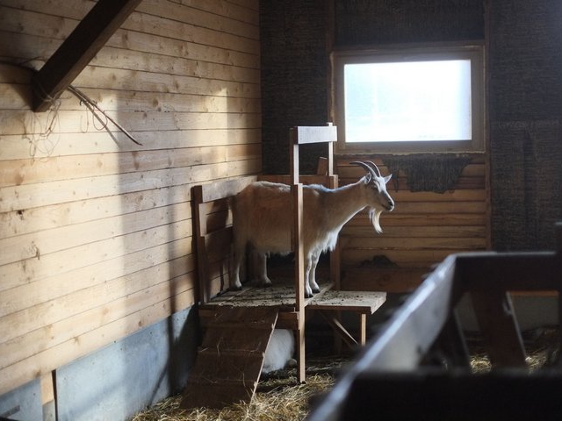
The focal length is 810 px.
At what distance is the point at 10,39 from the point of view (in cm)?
402

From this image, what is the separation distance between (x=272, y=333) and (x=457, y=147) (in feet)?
7.80

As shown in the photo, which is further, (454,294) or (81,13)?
(81,13)

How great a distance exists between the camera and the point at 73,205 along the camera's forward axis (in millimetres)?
4530

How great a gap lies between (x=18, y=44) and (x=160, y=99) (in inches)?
58.6

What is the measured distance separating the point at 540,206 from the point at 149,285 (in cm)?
343

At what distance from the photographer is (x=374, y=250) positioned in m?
7.27

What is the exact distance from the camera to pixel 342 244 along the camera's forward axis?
7184 mm

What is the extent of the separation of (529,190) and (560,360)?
178 inches

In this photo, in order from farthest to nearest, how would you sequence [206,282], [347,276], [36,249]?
[347,276]
[206,282]
[36,249]

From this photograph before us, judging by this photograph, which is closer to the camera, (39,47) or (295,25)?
(39,47)

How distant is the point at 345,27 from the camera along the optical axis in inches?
282

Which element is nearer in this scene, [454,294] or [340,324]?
[454,294]

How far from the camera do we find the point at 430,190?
7071mm

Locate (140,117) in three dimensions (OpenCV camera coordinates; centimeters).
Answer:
(-90, -60, 524)

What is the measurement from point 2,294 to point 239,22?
3645 mm

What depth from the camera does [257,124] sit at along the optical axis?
730 centimetres

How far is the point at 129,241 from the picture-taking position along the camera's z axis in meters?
5.11

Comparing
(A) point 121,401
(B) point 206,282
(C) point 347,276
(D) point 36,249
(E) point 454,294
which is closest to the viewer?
(E) point 454,294

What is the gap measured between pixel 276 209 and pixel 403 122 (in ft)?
5.29

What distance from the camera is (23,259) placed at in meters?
4.10

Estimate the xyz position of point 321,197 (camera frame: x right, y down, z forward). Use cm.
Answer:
(32, -10, 635)

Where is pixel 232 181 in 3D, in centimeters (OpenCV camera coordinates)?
(-38, -22, 635)
